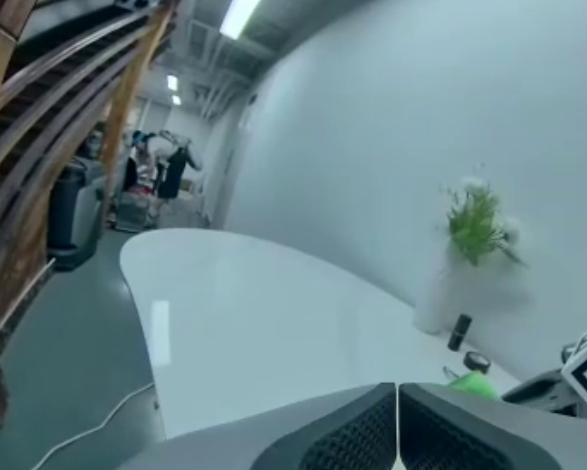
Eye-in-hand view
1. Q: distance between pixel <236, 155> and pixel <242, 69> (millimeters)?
1664 mm.
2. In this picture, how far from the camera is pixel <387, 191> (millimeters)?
786 mm.
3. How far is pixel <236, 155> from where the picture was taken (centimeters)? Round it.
320 cm.
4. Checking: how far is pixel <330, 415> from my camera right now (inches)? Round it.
3 in.
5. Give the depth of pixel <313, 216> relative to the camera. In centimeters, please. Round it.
119 cm.
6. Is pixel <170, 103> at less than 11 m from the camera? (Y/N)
Y.
